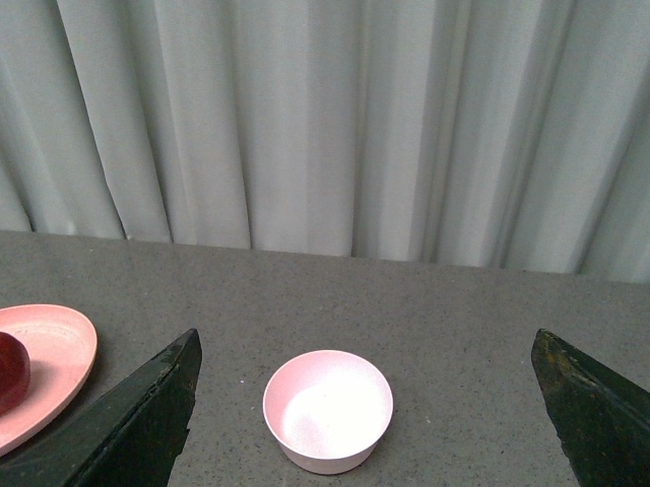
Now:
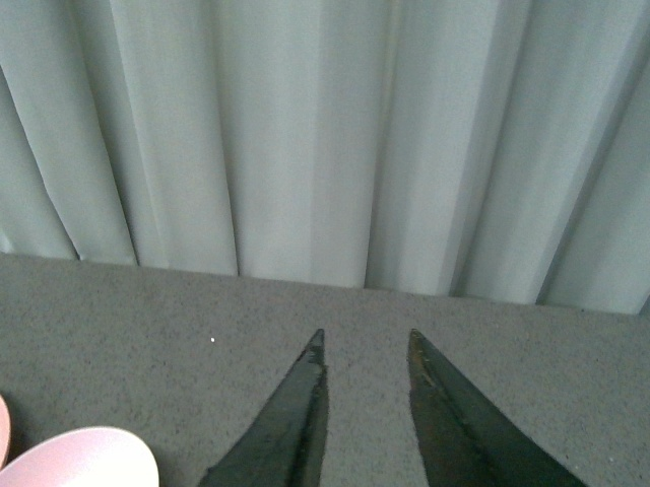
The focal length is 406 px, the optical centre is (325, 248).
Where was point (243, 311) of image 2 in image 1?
[255, 272]
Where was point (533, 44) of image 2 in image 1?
[467, 64]
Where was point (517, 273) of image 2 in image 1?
[471, 242]
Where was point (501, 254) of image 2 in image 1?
[458, 227]
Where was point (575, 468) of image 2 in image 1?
[493, 367]
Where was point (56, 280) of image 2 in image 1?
[110, 253]
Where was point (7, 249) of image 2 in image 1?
[71, 231]
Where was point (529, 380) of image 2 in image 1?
[471, 316]
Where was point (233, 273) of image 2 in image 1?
[247, 247]
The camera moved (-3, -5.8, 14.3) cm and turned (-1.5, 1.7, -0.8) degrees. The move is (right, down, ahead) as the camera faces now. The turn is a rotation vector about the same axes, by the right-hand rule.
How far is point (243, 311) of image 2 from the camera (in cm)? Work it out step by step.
Same point in image 1: (255, 272)
Lens distortion: small
With the camera's turn undone = (255, 272) rotated by (1.5, -1.7, 0.8) degrees = (242, 260)
Disparity in y = 260 − 311 = -51 px
Pixels from centre = 260 − 248 = 12 px
Depth = (focal length × move down − pixels from centre × move ahead) ÷ disparity = (406 × (-5.8) − 12 × 14.3) ÷ (-51) = (-2354.8 − 171.6) ÷ (-51) = -2526.4 ÷ (-51) = 49.5 cm
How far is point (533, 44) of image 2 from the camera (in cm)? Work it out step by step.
Same point in image 1: (467, 64)
Lens distortion: small
With the camera's turn undone = (467, 64) rotated by (1.5, -1.7, 0.8) degrees = (458, 55)
Disparity in x = 458 − 533 = -75 px
Pixels from centre = 458 − 325 = 133 px
Depth = (focal length × move right − pixels from centre × move ahead) ÷ disparity = (406 × (-3) − 133 × 14.3) ÷ (-75) = (-1218 − 1901.9) ÷ (-75) = -3119.9 ÷ (-75) = 41.6 cm
